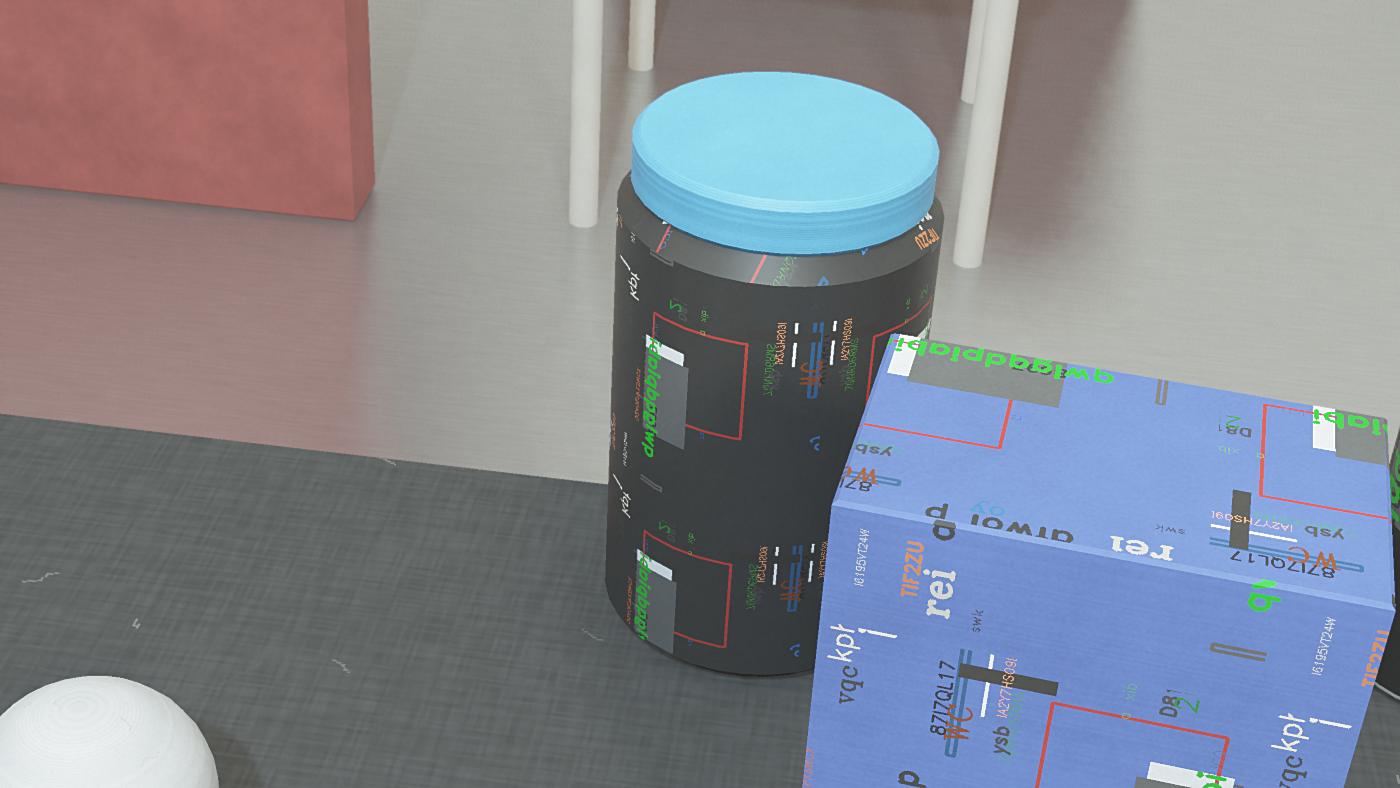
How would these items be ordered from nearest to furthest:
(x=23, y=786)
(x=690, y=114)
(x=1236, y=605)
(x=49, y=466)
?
(x=1236, y=605) < (x=23, y=786) < (x=690, y=114) < (x=49, y=466)

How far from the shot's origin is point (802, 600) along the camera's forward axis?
54.8cm

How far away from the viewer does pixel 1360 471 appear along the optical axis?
0.371 meters

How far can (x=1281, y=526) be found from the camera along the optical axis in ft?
1.166

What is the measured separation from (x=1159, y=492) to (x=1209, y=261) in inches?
69.33

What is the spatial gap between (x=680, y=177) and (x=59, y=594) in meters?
0.222

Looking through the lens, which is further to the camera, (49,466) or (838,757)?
(49,466)

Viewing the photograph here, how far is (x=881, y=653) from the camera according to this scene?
370 mm

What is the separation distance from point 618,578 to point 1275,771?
243 mm

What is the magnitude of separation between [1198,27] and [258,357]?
130.8 centimetres

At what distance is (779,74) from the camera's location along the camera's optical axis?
1.796 feet

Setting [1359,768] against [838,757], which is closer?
[838,757]

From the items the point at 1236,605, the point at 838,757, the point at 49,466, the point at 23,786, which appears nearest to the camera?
the point at 1236,605

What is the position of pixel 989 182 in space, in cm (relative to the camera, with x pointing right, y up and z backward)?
(27.5, 20.1, -198.2)

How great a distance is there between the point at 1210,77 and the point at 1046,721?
2.182 m

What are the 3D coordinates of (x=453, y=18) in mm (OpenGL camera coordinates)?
(-292, 445, -2475)

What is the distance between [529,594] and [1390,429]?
139.3cm

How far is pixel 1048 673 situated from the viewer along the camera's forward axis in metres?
0.363

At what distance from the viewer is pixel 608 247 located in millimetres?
2028

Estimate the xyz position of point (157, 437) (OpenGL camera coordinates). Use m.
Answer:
(-0.168, -0.014, -0.649)

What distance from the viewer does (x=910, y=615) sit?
364 millimetres

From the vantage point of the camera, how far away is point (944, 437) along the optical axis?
37.3 centimetres
